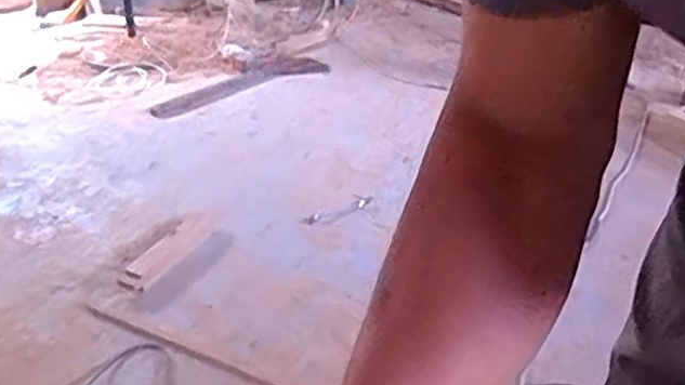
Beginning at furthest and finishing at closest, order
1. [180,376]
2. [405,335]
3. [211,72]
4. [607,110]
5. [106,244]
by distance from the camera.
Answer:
[211,72], [106,244], [180,376], [607,110], [405,335]

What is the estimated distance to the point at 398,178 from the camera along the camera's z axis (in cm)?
200.1

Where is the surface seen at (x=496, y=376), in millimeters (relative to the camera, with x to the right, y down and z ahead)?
(69, 83, 316)

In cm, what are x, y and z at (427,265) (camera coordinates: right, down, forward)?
(4.1, 3.5, 33.2)

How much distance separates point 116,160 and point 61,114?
16.46 inches

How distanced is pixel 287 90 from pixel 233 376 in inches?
59.23

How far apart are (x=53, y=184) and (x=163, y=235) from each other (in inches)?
18.66

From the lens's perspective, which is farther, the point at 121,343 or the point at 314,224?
the point at 314,224

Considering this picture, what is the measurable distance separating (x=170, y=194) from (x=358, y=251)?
0.64 meters

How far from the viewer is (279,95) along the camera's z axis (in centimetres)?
267.2

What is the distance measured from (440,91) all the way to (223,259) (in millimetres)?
1227

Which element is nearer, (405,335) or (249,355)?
(405,335)

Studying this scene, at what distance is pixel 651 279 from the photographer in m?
0.60

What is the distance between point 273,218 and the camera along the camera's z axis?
191.2 cm

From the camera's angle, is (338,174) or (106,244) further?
(338,174)

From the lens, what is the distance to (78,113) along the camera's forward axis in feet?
8.18

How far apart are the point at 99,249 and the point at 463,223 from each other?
1.67 m

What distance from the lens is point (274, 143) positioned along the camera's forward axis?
2.38 metres

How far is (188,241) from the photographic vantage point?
1.82 m

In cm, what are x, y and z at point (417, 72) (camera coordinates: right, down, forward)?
(30.1, -48.2, 280.2)

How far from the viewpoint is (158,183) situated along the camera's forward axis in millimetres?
2096

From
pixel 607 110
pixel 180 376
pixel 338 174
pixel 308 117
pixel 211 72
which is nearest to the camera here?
pixel 607 110

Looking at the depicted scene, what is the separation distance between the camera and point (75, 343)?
4.998ft
